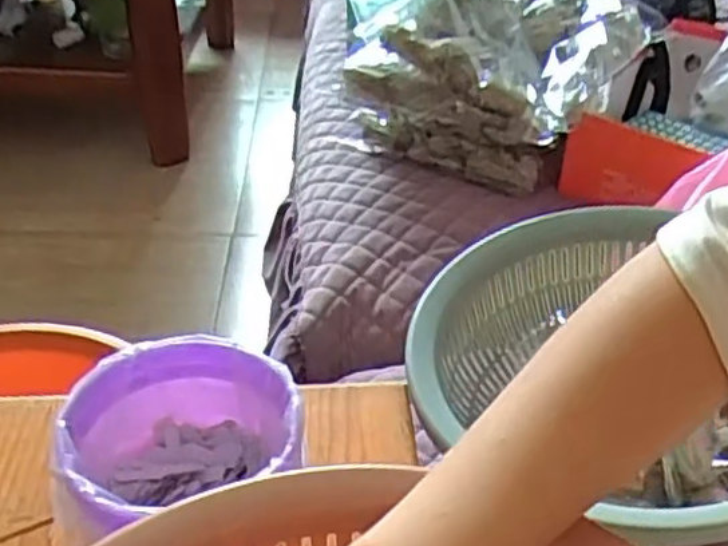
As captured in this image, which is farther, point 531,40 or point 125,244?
point 125,244

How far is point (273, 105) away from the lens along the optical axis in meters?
1.883

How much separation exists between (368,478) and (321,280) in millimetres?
495

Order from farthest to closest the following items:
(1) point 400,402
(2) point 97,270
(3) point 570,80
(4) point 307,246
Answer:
(2) point 97,270, (4) point 307,246, (3) point 570,80, (1) point 400,402

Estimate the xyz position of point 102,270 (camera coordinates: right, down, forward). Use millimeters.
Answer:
(-445, -1, 1532)

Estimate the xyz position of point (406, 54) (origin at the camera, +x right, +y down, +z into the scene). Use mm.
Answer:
(42, -212, 865)

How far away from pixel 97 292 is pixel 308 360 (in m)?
0.840

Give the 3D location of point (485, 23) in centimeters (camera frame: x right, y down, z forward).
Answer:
(12.3, -25.0, 88.9)

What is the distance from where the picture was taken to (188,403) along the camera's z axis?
0.458 meters

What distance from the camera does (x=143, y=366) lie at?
43.7 centimetres

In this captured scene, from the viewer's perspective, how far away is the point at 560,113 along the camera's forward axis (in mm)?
813

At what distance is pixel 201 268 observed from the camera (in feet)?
5.302

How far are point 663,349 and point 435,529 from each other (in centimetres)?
10.5

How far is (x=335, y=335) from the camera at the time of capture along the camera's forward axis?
2.558 feet

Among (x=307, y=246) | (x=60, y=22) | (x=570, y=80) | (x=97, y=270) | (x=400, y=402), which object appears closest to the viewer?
(x=400, y=402)

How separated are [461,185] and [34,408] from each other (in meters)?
0.511

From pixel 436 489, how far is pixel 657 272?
0.121m

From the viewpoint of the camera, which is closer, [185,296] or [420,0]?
[420,0]

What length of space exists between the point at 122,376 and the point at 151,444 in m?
0.047

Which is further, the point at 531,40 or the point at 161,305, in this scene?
the point at 161,305

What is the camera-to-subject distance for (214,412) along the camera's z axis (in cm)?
46.5

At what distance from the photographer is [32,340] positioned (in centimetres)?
84.6

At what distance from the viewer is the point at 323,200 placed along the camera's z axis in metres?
0.921
